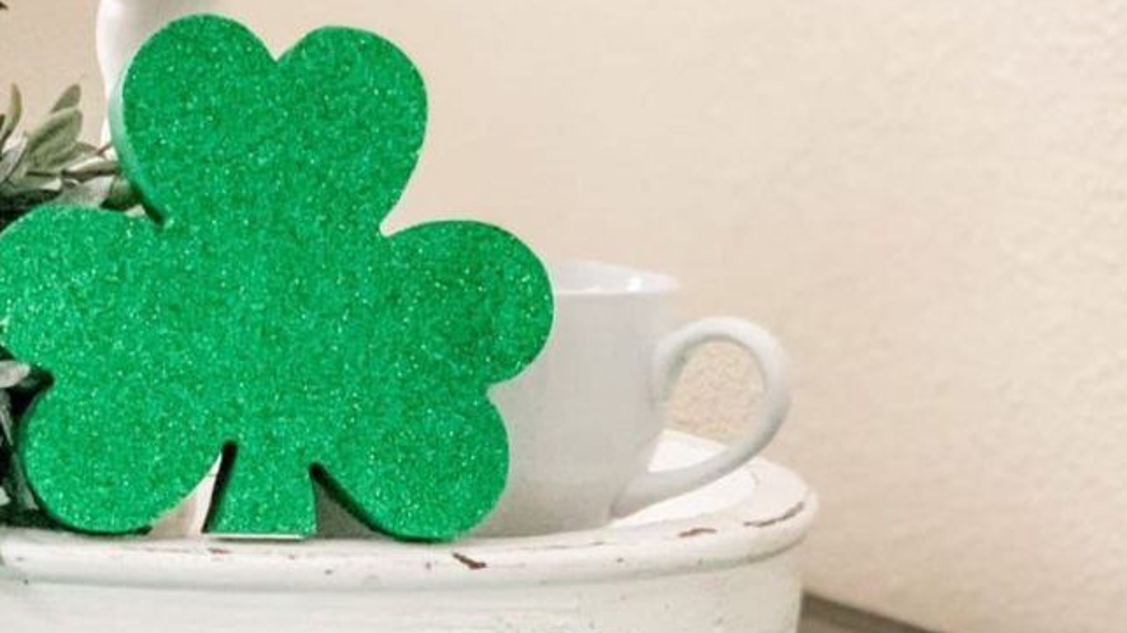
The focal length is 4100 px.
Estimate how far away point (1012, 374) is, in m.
1.475
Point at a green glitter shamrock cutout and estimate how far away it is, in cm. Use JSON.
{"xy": [270, 302], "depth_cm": 111.3}
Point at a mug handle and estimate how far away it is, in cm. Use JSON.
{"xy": [752, 435], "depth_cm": 121.3}
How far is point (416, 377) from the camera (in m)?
1.129
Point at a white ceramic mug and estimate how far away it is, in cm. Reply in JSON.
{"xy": [616, 402], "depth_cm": 118.9}
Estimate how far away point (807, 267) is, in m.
1.581
